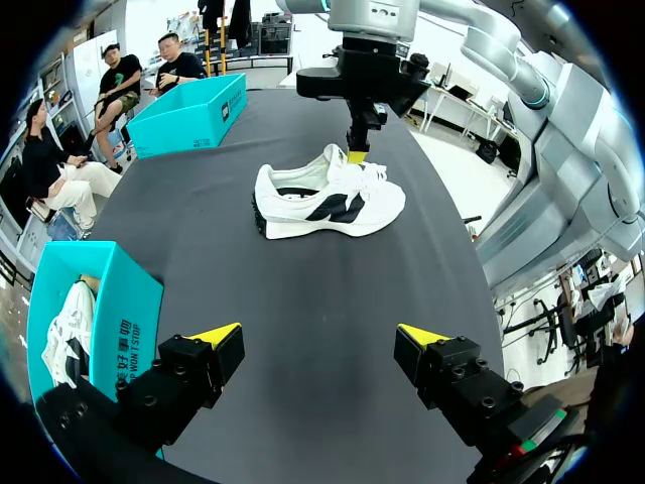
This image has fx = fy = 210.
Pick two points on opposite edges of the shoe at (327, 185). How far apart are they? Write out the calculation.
Physical size ≈ 13.9 cm
Edges: (327, 146), (329, 228)
Size in pixels = √((329 - 327)² + (228 - 146)²) = 82 px
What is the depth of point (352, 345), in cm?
28.7
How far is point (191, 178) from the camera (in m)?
0.419
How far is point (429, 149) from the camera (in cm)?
221.7
